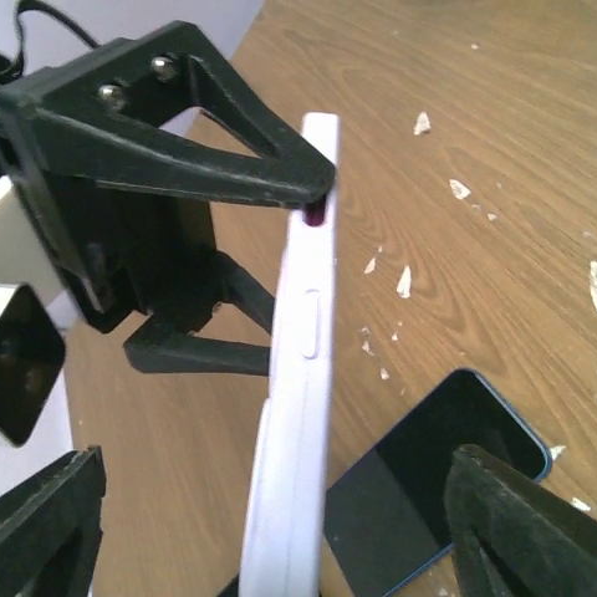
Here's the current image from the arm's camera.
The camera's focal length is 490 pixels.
distance gripper fingertips→the phone @ (387, 529)? Round it.
I estimate 9 inches.

